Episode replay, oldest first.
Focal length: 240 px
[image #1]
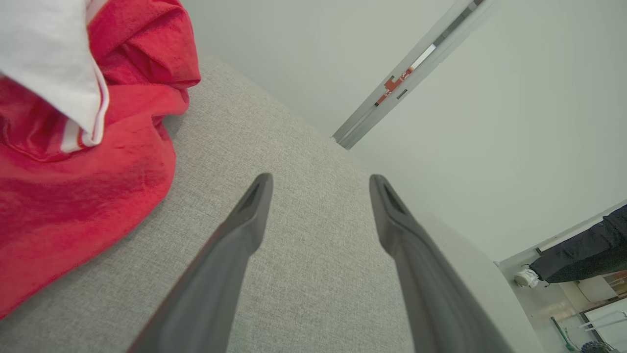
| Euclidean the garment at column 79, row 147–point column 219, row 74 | 27.0 centimetres |
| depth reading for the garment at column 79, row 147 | 13.0 centimetres |
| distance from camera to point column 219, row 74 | 36.5 centimetres |
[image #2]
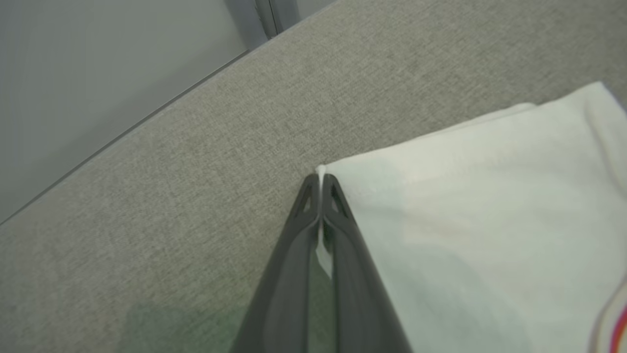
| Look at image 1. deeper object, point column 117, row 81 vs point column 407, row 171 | point column 407, row 171 |
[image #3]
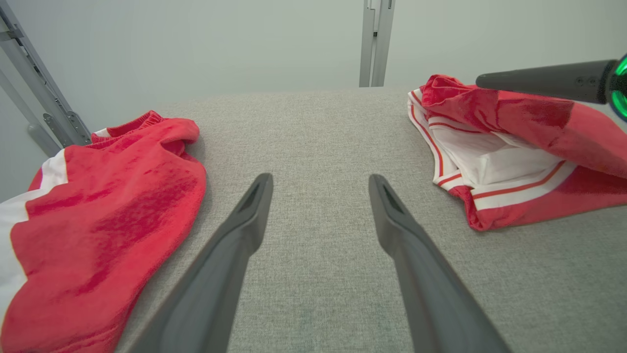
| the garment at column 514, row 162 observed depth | 20.4 centimetres |
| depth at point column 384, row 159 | 26.4 centimetres |
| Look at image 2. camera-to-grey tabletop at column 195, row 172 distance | 10.9 centimetres |
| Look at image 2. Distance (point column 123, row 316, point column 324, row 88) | 13.0 centimetres |
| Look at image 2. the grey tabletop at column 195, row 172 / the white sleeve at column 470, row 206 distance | 11.9 centimetres |
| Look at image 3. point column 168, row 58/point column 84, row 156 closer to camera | point column 84, row 156 |
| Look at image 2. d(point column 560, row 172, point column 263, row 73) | 14.4 centimetres |
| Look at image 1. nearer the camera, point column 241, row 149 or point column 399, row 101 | point column 241, row 149 |
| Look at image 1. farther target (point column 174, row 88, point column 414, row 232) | point column 174, row 88 |
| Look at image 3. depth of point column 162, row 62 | 70.9 centimetres |
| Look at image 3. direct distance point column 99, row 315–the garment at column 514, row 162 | 33.5 centimetres |
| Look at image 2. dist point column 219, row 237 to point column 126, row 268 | 4.2 centimetres |
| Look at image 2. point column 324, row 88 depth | 11.8 centimetres |
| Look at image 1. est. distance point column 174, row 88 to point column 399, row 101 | 63.9 centimetres |
